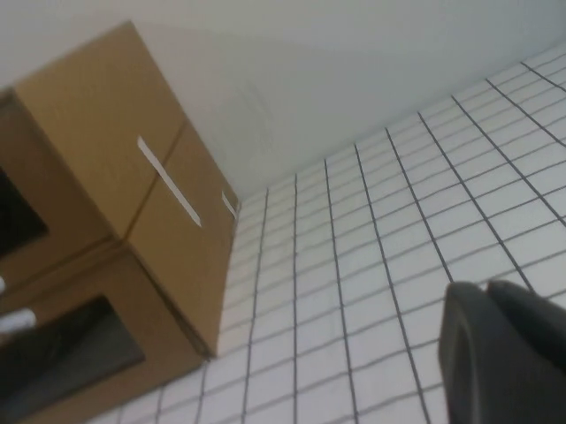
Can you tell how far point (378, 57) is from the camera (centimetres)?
70.3

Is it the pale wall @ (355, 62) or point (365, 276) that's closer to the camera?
point (365, 276)

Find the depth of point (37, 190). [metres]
0.417

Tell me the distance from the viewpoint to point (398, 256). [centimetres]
48.7

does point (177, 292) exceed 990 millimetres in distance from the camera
no

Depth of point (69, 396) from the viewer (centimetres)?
52.4

